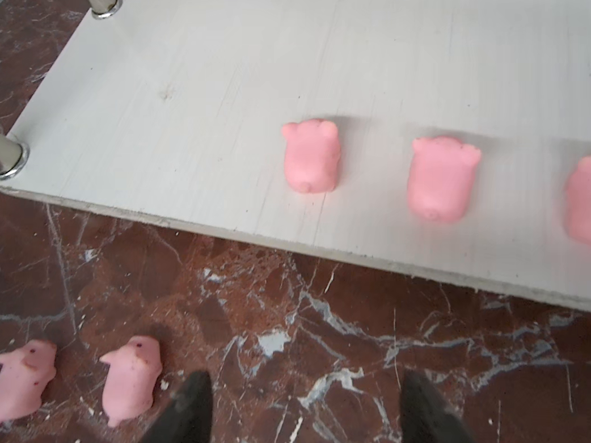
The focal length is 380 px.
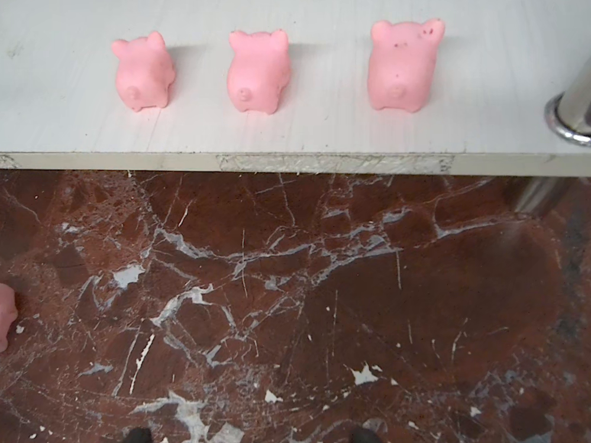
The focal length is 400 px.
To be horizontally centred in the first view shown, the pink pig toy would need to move right.
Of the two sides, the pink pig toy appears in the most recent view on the right.
